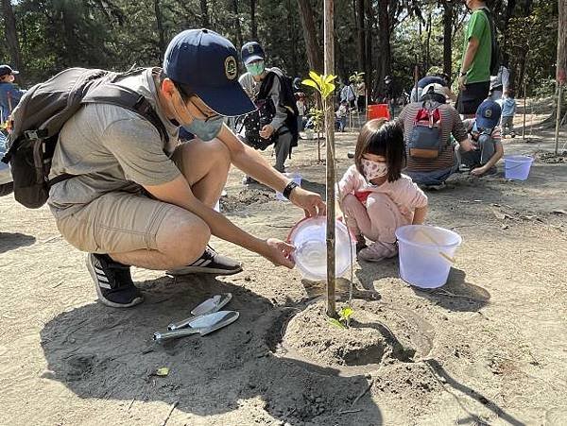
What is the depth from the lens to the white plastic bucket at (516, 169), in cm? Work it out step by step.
Edges: (503, 162), (533, 162)
Physical size across the view ~ 31.2 cm
Size in pixels = 533 - 503 = 30 px
Focal length ~ 490 px
Depth = focal length * physical size / size in pixels = 490 * 31.2 / 30 = 509.6 cm
